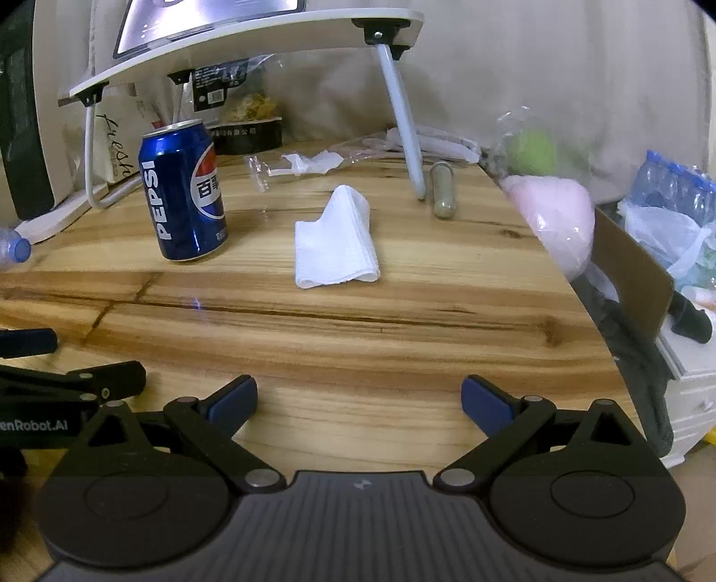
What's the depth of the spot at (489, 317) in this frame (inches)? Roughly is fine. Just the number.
8

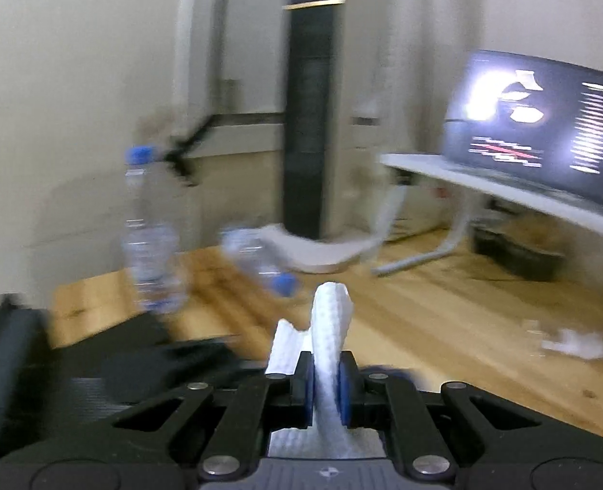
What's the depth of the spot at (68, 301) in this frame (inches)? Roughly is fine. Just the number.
19

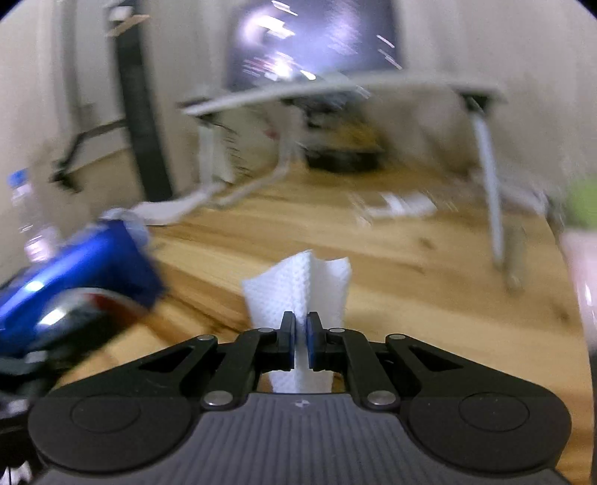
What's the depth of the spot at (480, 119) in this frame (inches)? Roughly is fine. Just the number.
8

